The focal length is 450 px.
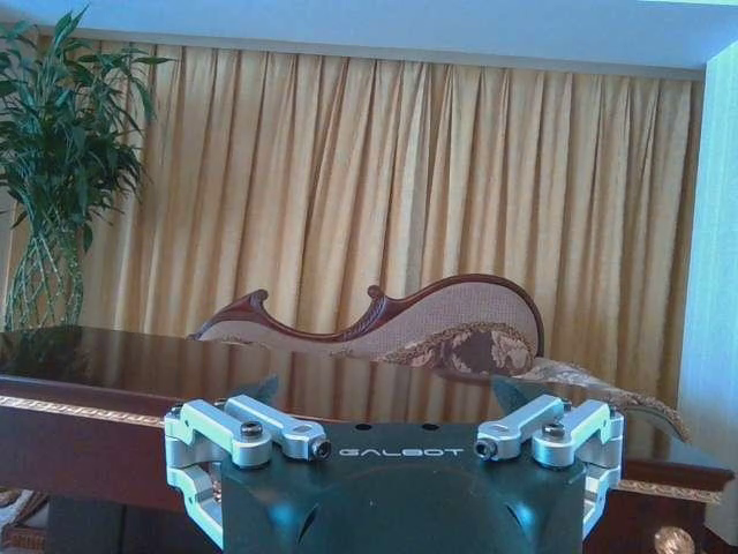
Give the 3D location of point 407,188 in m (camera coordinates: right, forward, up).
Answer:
(0.261, 2.684, 0.542)

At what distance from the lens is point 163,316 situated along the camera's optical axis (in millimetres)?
2795

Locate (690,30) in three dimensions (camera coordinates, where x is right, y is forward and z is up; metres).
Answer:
(1.475, 2.024, 1.127)

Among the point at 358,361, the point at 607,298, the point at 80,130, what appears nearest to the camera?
the point at 358,361

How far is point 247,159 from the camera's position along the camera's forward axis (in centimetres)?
278.8

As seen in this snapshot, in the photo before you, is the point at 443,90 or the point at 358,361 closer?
the point at 358,361

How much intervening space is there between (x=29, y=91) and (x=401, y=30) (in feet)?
5.831

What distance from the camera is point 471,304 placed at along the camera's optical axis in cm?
210.3

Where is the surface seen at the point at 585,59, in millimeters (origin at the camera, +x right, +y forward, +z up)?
(1189, 2402, 1185)

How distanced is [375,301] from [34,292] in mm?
1629

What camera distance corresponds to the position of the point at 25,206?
2.112 metres

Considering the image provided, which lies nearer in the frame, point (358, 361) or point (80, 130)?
point (358, 361)

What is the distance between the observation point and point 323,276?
9.022 ft

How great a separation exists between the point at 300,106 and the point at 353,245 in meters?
0.914

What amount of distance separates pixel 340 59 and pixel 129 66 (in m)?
1.189

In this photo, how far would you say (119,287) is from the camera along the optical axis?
2.788m

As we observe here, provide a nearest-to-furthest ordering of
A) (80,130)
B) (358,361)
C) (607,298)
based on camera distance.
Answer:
1. (358,361)
2. (80,130)
3. (607,298)

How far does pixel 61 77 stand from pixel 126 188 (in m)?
0.620

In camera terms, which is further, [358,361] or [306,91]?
[306,91]

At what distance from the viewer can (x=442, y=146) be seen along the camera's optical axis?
273.6 cm

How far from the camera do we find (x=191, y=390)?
0.623 m

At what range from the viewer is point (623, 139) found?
2.654 m

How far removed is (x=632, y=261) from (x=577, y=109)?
3.176ft
